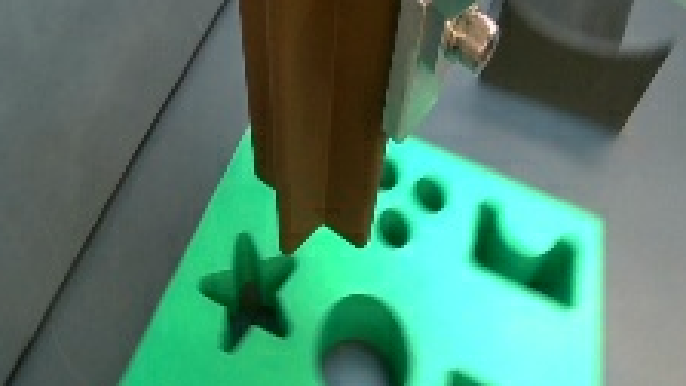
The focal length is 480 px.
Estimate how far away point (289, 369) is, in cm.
25.0
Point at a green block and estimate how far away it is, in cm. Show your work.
Pixel: (476, 295)
Edge pixels: (148, 332), (601, 332)
Apparent size = 601 - 148 = 453 px
Real size ≈ 24.9 cm
Distance = focal length · real size / apparent size = 480 · 24.9 / 453 = 26.4 cm
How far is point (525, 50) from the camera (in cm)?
39.0
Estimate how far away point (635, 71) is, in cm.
36.2
